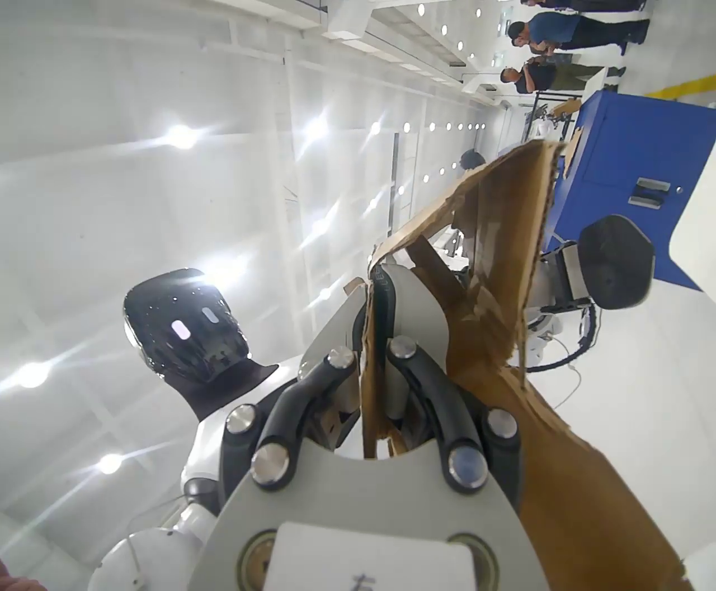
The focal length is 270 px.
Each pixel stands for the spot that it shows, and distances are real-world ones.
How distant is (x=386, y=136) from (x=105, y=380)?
613.6cm

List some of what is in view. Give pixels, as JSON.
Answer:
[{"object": "carton", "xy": [493, 269]}]

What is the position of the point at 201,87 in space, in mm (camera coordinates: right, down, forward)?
(-2045, -2364, 3062)

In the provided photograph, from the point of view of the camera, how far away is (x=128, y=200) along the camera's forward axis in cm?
279.4

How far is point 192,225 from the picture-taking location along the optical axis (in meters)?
3.34

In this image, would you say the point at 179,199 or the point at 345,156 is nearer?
the point at 179,199

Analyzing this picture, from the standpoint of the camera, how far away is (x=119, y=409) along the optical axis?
295.8 cm

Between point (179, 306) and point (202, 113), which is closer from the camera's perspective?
point (179, 306)

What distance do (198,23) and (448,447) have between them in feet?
15.26

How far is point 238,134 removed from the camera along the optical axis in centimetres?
350.4

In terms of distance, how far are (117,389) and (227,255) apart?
6.906 ft

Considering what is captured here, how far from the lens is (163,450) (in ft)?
11.05

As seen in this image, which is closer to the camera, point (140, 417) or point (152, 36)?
point (152, 36)

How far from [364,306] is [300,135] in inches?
189.08

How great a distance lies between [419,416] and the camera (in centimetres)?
7.8

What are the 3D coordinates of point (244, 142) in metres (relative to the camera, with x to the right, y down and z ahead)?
(-1.701, -1.909, 3.590)

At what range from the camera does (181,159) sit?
10.138 feet

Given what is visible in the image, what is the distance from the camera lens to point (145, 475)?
3216 mm
